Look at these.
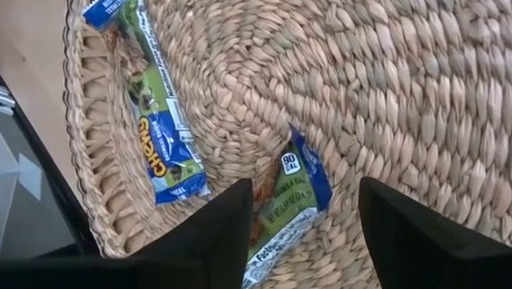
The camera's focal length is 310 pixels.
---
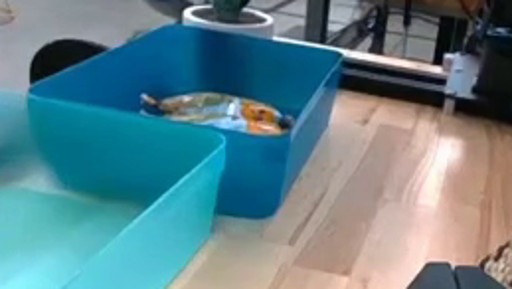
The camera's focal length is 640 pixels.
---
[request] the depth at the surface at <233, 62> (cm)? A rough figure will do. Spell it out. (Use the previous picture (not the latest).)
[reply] seventeen centimetres
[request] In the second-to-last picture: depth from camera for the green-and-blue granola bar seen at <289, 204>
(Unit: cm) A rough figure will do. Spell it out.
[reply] thirteen centimetres
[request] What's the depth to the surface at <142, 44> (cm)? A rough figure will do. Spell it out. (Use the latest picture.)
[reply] sixty-four centimetres
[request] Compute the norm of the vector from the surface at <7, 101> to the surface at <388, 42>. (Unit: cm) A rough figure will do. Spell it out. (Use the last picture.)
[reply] one hundred seventy-two centimetres
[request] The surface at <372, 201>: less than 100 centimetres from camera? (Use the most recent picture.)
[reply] yep
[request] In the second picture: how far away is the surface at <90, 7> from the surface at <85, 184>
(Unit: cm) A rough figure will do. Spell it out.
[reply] three hundred forty-seven centimetres
